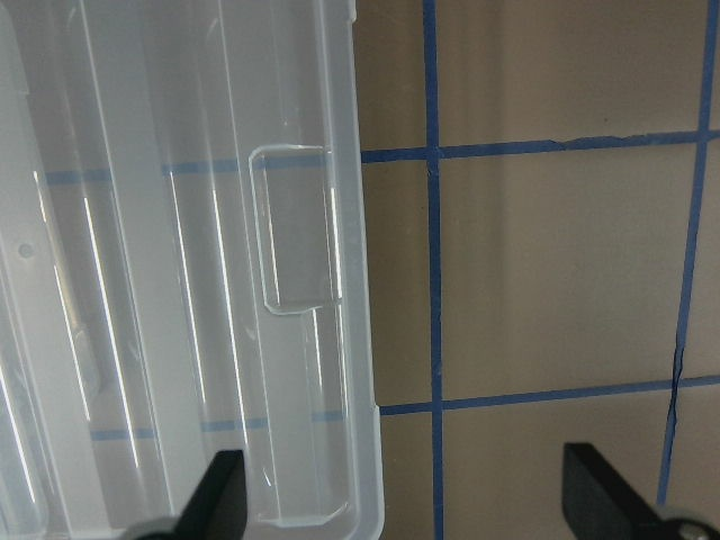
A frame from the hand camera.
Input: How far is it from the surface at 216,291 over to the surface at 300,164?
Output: 13 centimeters
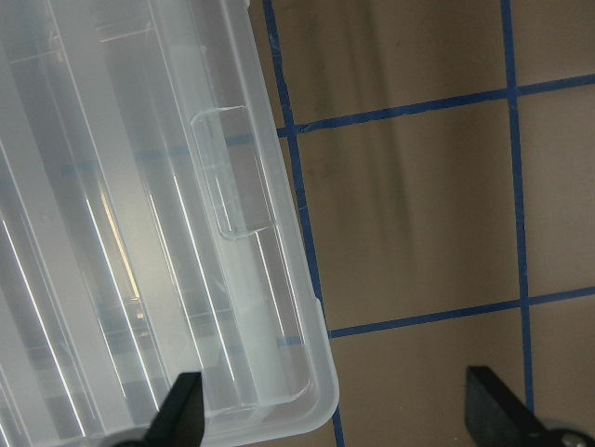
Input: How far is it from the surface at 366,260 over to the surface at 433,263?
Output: 8 centimeters
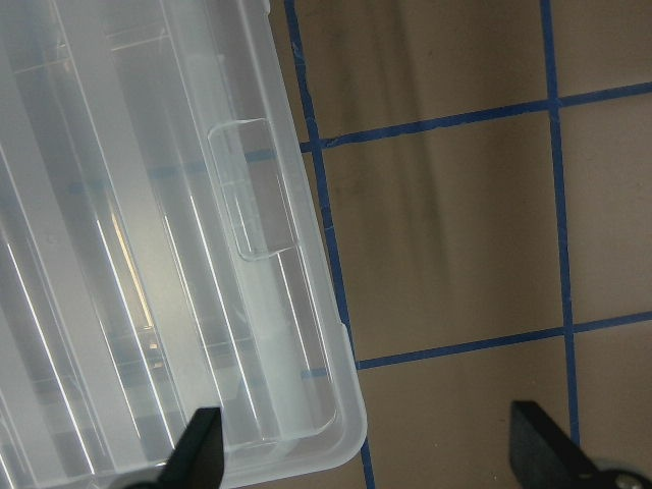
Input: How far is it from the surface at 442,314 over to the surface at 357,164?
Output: 18 centimeters
